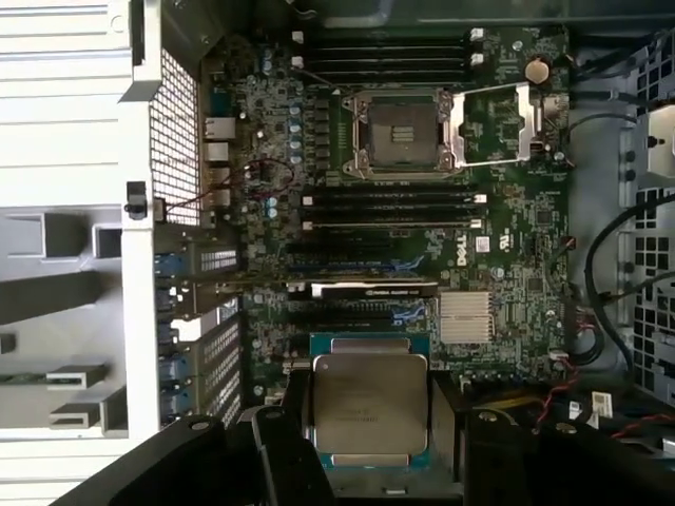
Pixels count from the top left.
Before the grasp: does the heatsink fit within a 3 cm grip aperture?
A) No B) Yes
A
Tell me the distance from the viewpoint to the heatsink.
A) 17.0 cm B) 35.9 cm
B
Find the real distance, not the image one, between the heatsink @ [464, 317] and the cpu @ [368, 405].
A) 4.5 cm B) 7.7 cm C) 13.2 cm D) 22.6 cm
D
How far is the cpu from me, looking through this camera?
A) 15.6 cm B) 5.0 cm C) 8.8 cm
A
